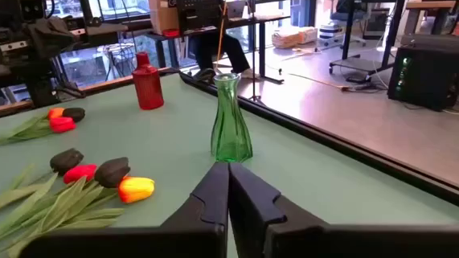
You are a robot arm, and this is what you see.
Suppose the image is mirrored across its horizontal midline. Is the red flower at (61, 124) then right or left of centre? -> left
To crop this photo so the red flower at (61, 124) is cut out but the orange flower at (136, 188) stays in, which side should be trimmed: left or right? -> left
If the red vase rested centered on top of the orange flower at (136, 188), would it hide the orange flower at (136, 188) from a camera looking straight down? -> yes
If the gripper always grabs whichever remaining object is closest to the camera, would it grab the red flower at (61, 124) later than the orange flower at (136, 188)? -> yes
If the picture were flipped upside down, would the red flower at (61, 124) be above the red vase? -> yes
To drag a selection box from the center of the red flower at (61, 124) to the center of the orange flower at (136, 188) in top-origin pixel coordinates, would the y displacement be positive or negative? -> positive
